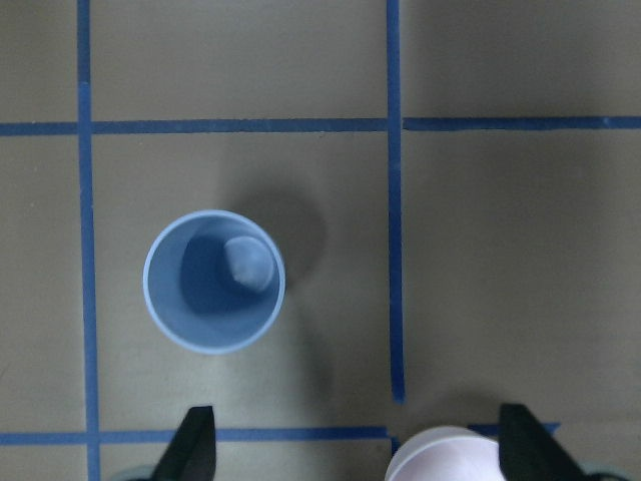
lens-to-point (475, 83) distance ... 35.5cm
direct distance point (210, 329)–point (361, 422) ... 15.2cm
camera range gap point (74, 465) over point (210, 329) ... 7.2cm
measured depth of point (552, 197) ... 35.9cm
